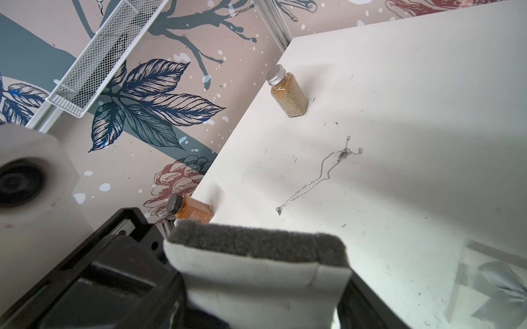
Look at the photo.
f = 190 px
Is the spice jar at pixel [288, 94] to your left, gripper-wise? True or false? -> false
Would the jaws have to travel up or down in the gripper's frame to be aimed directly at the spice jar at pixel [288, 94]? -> up
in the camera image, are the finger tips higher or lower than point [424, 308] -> higher
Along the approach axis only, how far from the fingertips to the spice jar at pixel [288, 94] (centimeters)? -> about 36.0 centimeters
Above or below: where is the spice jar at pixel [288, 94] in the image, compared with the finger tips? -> above
